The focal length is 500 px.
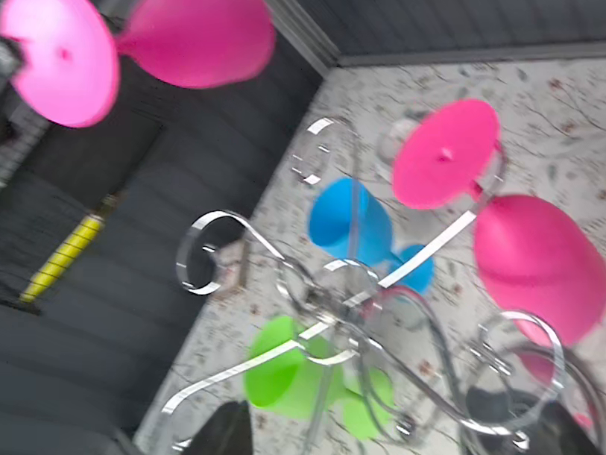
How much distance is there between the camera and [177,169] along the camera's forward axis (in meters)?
0.923

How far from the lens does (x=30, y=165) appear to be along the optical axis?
30.18 inches

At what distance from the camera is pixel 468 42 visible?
79.0 centimetres

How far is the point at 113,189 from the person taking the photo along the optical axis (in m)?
0.713

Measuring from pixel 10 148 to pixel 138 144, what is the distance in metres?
0.169

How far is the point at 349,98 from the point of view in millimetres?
941

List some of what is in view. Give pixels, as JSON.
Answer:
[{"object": "wine glass rack", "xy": [360, 320]}]

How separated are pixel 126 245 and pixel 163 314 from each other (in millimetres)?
138

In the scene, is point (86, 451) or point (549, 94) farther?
point (86, 451)

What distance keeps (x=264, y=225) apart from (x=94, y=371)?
0.333 metres

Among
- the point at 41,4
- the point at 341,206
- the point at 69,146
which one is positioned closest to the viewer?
the point at 41,4

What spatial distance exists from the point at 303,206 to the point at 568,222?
59.5cm

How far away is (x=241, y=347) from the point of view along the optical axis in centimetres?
83.7

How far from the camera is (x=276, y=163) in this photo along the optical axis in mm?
1044

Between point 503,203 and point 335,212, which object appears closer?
point 503,203

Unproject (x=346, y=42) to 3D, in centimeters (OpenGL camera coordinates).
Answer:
(9.2, 35.9, -99.8)

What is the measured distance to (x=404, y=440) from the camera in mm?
579

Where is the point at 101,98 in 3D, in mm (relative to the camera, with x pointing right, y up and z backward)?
(-108, 69, -294)
